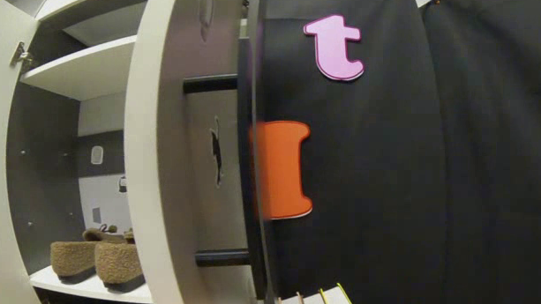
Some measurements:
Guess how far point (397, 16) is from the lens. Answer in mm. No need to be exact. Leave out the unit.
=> 846
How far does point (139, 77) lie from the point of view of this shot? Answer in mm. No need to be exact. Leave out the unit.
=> 102
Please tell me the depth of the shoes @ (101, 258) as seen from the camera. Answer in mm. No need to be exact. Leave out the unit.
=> 351
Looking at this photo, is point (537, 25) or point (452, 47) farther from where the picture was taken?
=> point (452, 47)
